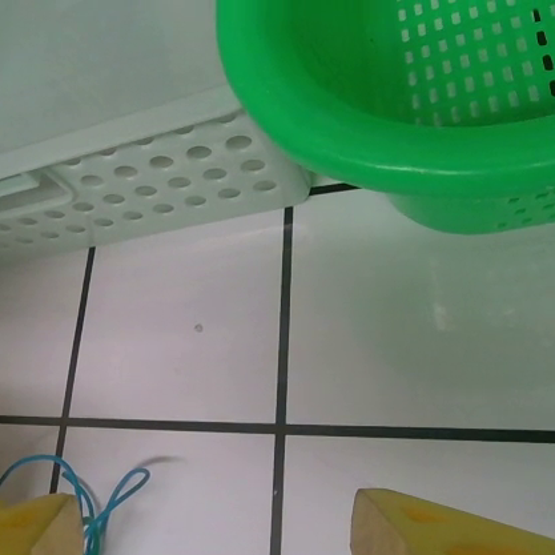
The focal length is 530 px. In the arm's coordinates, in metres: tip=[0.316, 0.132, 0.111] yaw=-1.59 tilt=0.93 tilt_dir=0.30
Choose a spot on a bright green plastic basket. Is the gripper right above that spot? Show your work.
Bright green plastic basket: pixel (481, 112)
Where the gripper would land: (330, 531)
Gap right in the picture ≈ 0.075 m
Gap up in the picture ≈ 0.148 m
Picture right, in the arm's axes = (cos(yaw), sin(yaw)) = (cos(-1.59), sin(-1.59)) = (-0.019, -1.000)
Picture up, in the arm's axes = (-sin(yaw), cos(yaw)) = (1.000, -0.019)
Move = gap right · picture right + gap up · picture up = 0.075 · (-0.019, -1.000) + 0.148 · (1.000, -0.019) = (0.147, -0.078) m
New position = tip + move = (0.316, 0.132) + (0.147, -0.078) = (0.463, 0.054) m
Distance to move = √(0.147² + (-0.078)²) = 0.166 m
Lined up (within 0.02 m)? 0.166 ≥ 0.02, so no
